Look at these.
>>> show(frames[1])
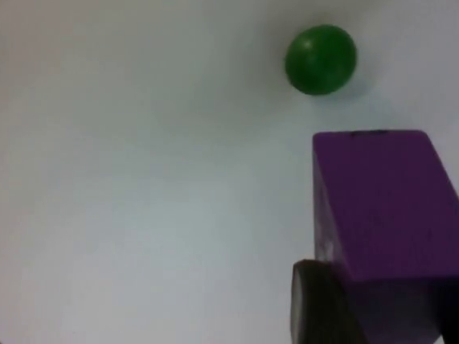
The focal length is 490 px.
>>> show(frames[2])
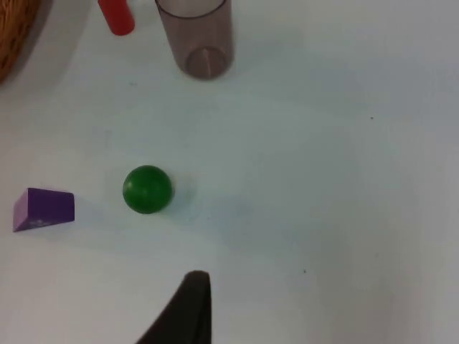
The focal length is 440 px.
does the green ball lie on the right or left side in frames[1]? right
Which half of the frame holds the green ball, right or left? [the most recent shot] left
